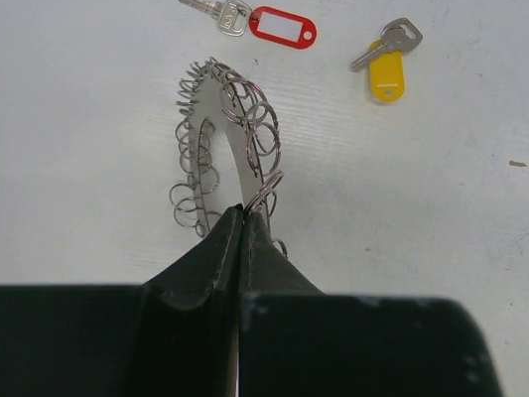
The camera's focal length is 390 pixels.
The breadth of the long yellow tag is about 23 millimeters.
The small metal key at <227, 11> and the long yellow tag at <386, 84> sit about 122 millimeters from each other.
